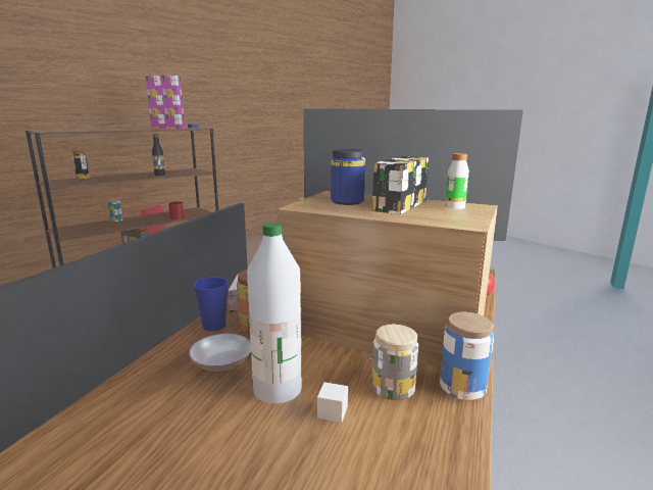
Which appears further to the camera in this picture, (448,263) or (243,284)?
(243,284)

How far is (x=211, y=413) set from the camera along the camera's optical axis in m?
0.73

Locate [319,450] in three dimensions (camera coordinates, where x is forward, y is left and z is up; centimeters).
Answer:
(64.9, 1.0, -31.0)

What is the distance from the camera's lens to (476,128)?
1.17 meters

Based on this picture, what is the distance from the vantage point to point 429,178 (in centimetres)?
119.2

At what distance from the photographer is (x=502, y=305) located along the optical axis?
2.66m

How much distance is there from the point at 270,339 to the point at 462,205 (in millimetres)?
506

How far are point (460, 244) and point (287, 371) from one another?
38.0cm

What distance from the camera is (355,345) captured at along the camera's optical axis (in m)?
0.93

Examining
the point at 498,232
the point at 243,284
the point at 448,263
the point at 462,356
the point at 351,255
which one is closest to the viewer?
the point at 462,356

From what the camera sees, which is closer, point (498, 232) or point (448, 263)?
point (448, 263)

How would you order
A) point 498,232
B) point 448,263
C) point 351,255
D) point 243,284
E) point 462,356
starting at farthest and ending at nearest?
point 498,232 → point 243,284 → point 351,255 → point 448,263 → point 462,356

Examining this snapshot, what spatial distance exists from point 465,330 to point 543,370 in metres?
1.55

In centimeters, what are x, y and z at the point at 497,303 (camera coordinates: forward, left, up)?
(268.7, -106.7, -36.6)

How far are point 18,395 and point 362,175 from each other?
88.0cm

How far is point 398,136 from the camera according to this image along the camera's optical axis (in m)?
1.15

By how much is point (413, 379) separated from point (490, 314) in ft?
1.38

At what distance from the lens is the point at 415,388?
2.610ft

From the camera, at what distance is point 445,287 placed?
809mm

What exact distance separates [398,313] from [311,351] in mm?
203

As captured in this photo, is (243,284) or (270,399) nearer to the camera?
(270,399)

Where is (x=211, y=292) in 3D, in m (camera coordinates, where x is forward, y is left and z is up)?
(0.958, 0.255, -0.106)

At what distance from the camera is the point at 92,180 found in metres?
2.30
